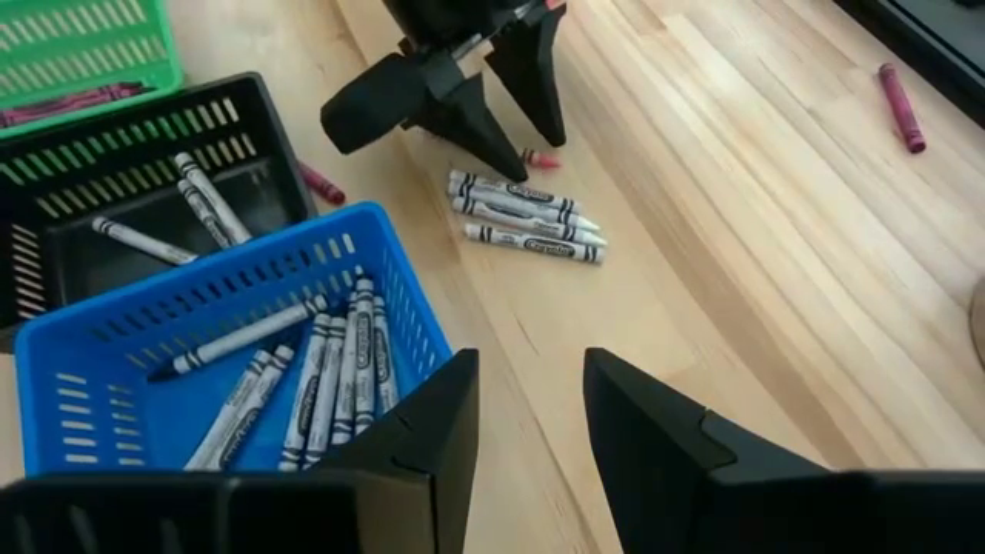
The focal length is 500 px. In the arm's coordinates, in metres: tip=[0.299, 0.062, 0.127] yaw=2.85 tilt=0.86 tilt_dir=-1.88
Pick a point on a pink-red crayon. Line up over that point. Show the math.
Pink-red crayon: at (898, 99)
Spot straight below the gripper: (506, 463)
Offset right in the picture: about 0.287 m
Offset up in the picture: about 0.251 m
Picture right, in the arm's axes = (cos(yaw), sin(yaw)) = (cos(2.85), sin(2.85)) = (-0.958, 0.287)
Picture up, in the arm's axes = (-sin(yaw), cos(yaw)) = (-0.287, -0.958)
Move = offset right * picture right + offset up * picture up = 0.287 * (-0.958, 0.287) + 0.251 * (-0.287, -0.958) = (-0.347, -0.158) m
Target = tip + move = (0.299, 0.062) + (-0.347, -0.158) = (-0.048, -0.096) m
Length of the move = sqrt((-0.347)^2 + (-0.158)^2) = 0.381 m
Lined up before the move (within 0.02 m)? 0.381 >= 0.02, so no
